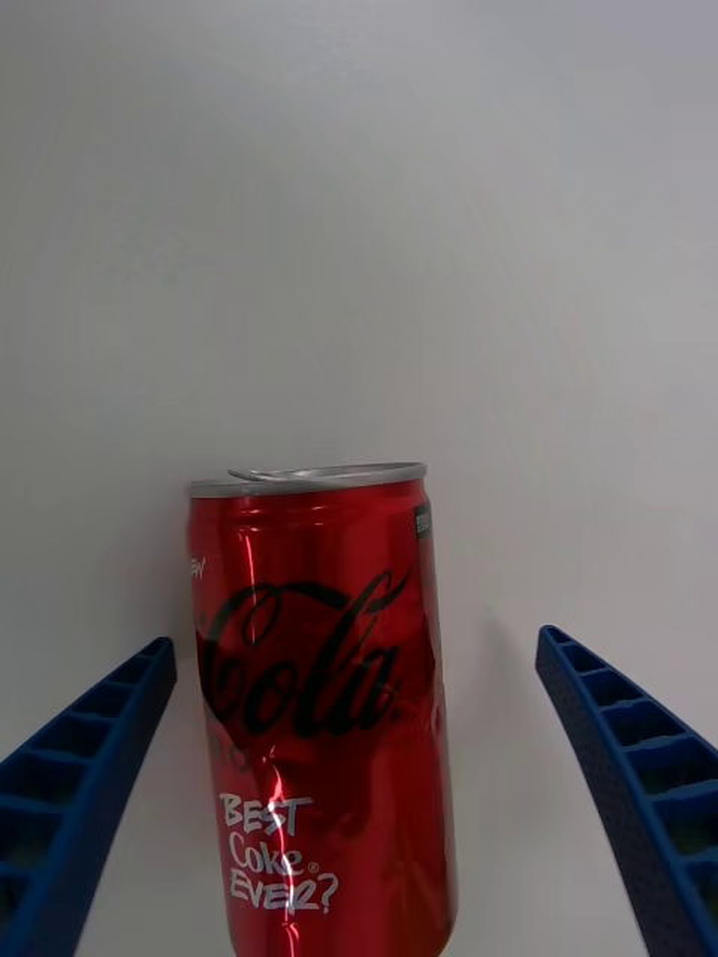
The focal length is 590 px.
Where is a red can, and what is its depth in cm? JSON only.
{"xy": [317, 630], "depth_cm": 10.4}
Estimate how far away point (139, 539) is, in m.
0.143
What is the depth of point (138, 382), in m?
0.141
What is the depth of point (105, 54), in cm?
13.6
